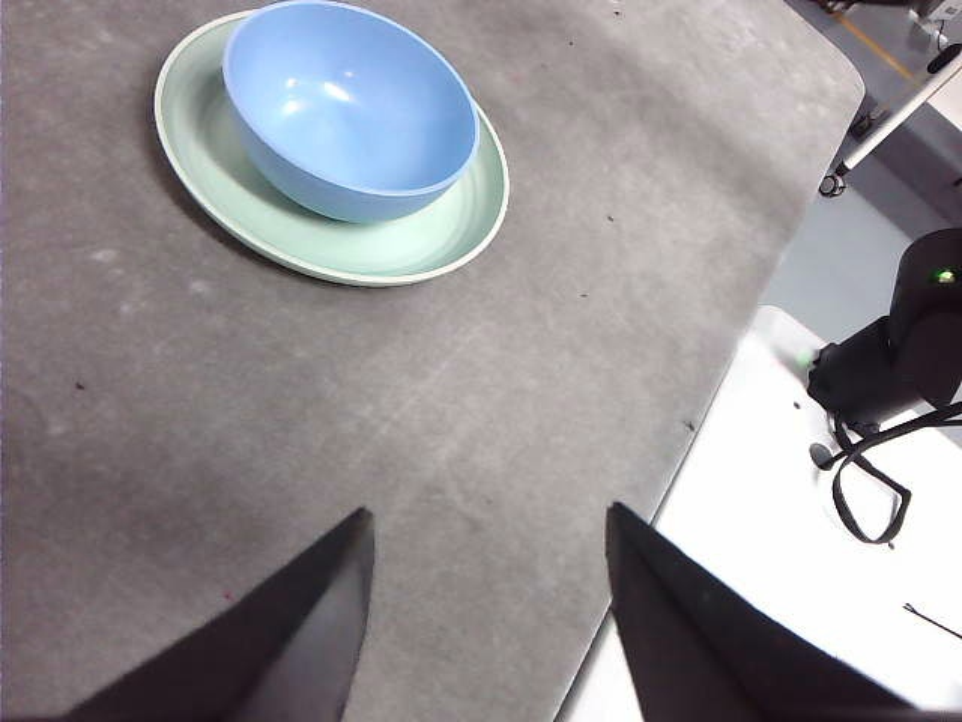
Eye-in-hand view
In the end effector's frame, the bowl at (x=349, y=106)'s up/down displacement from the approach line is 2.8 inches up.
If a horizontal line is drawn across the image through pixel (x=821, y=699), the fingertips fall above it.
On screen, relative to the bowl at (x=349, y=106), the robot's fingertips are lower.
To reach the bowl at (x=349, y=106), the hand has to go left.
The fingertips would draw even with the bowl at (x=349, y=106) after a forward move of 13.7 inches.
